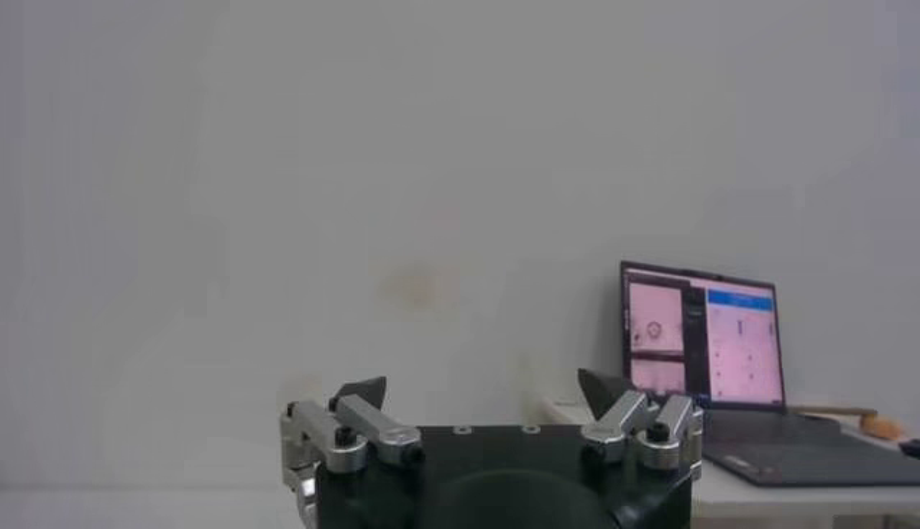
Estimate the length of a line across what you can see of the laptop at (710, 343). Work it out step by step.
Physical size ≈ 39.5 cm
Opposite edges: (645, 264), (826, 485)
Apparent size = √((826 - 645)² + (485 - 264)²) = 286 px
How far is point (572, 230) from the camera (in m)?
0.822
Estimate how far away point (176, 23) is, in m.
0.676
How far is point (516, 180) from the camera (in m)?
0.799
